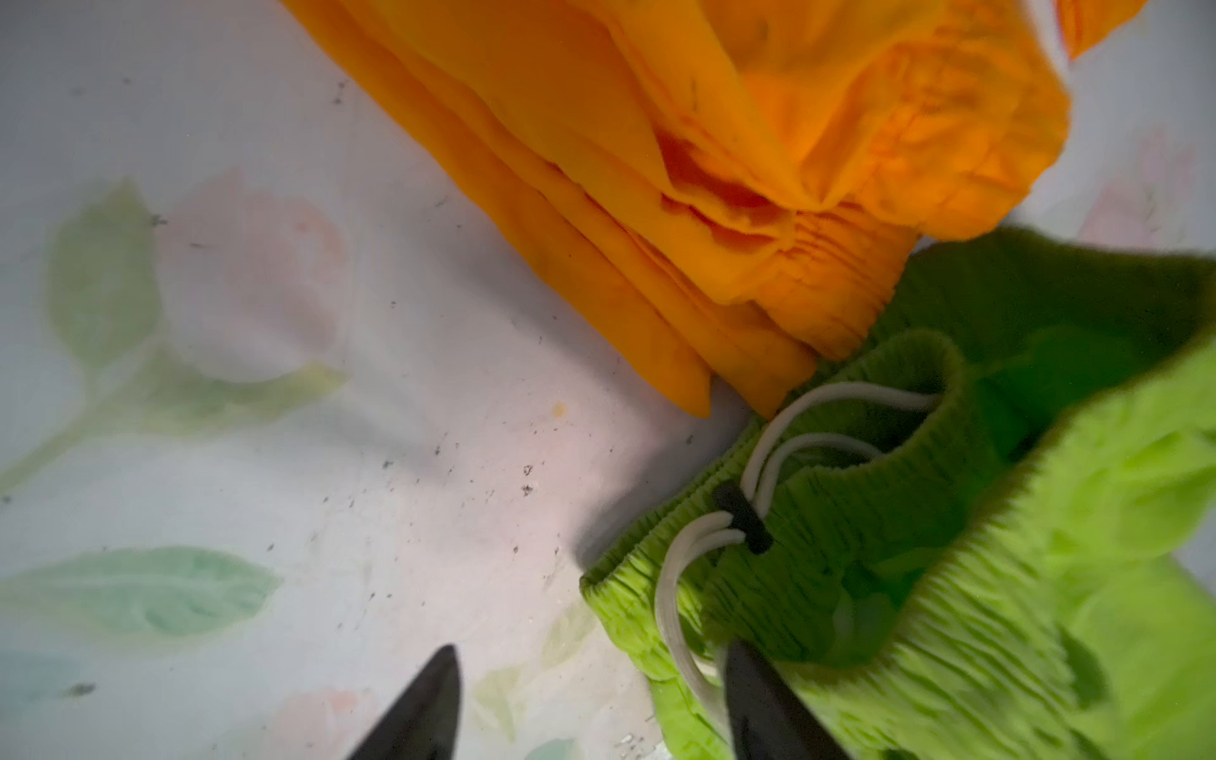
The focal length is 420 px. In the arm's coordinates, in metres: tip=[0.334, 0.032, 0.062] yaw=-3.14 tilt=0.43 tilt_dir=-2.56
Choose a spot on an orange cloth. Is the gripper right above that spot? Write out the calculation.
Orange cloth: at (715, 159)
Spot straight below the gripper: (532, 538)
Error right in the image ≈ 0.043 m
Error up in the image ≈ 0.104 m
Image right, in the arm's axes = (cos(yaw), sin(yaw)) = (cos(-3.14), sin(-3.14)) = (-1.000, -0.002)
Image up, in the arm's axes = (-sin(yaw), cos(yaw)) = (0.002, -1.000)
Move = error right × image right + error up × image up = 0.043 × (-1.000, -0.002) + 0.104 × (0.002, -1.000) = (-0.043, -0.104) m
Goal = tip + move = (0.334, 0.032) + (-0.043, -0.104) = (0.291, -0.072) m
Distance to move = √((-0.043)² + (-0.104)²) = 0.113 m
Lined up (within 0.02 m)? 0.113 ≥ 0.02, so no
